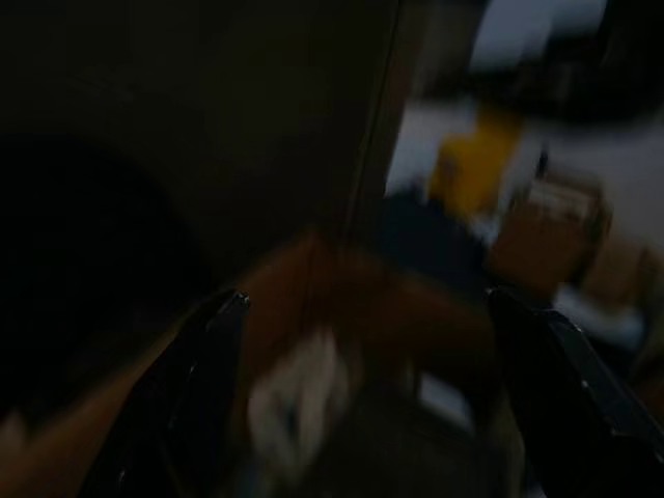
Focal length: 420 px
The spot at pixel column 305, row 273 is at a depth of 61.7 cm.
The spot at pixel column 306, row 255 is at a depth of 60.3 cm.
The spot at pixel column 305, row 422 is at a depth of 42.0 cm.
